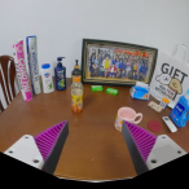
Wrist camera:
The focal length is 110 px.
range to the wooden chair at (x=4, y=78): 816mm
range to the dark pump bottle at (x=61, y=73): 731mm
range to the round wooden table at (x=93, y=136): 522mm
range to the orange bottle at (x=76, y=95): 572mm
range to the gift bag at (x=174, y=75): 637mm
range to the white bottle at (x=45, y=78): 704mm
